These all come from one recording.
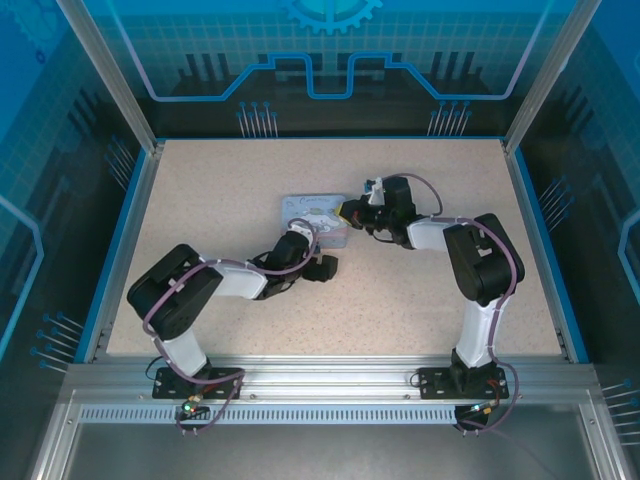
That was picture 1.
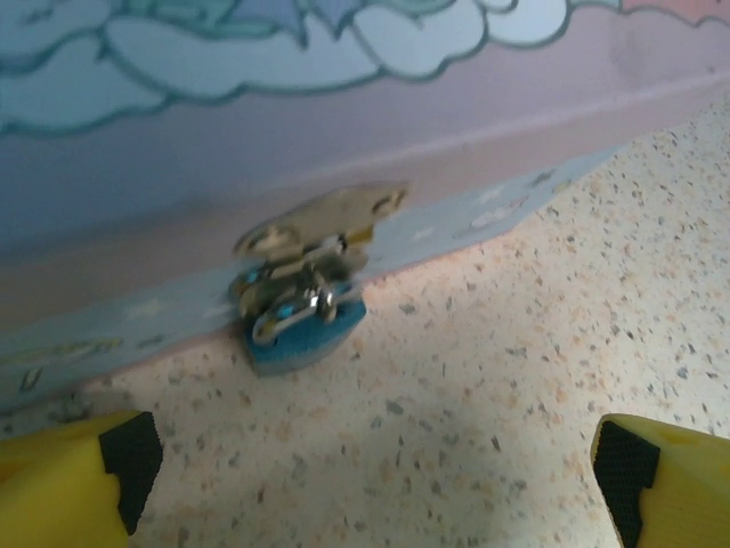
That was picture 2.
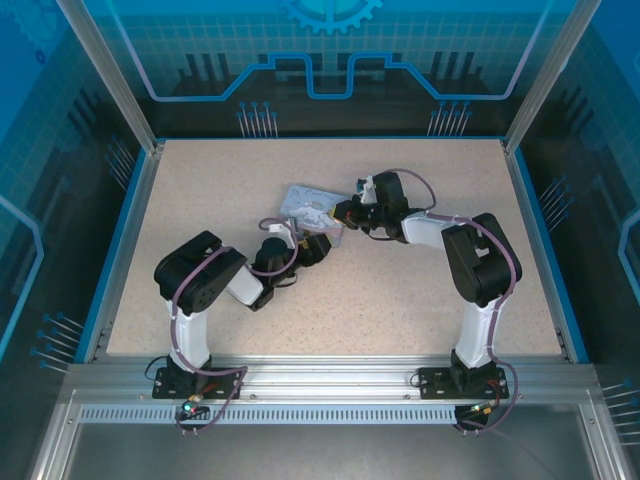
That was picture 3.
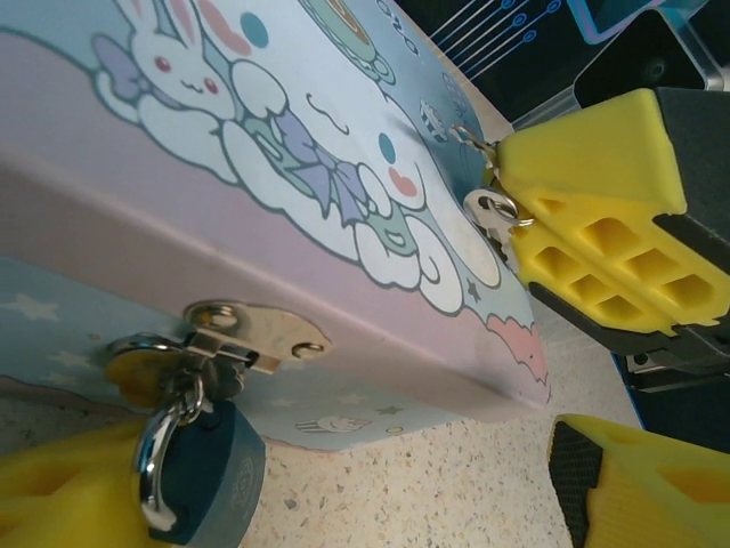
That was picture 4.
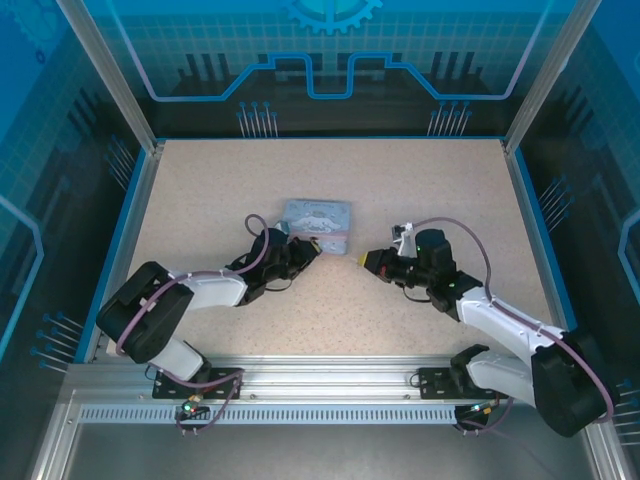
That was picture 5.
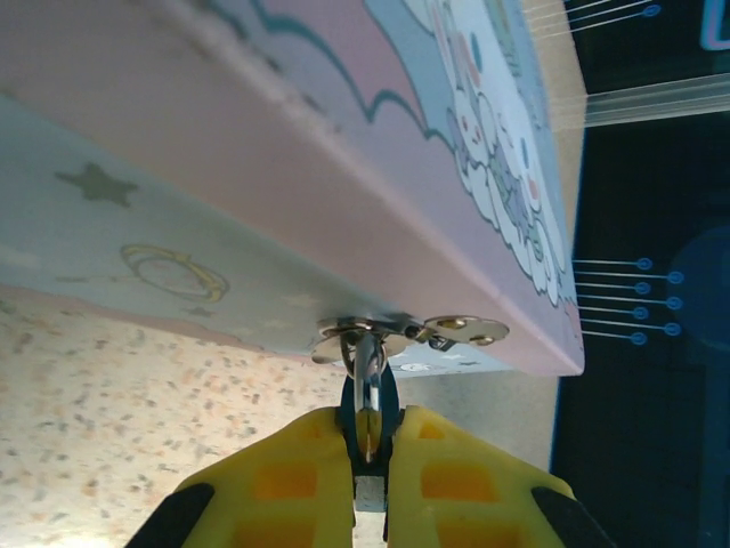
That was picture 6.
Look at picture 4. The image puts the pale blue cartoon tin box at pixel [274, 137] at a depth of 66 mm.
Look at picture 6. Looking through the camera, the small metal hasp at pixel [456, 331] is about 85 mm away.
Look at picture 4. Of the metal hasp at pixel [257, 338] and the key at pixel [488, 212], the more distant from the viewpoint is the key.
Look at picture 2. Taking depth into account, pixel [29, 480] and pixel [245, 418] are 44 mm apart.
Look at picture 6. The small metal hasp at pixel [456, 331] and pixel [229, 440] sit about 104 mm from each other.
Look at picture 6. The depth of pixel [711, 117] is 645 mm.
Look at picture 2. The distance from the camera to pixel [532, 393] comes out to 123 mm.
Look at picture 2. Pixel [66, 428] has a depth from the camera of 81 mm.
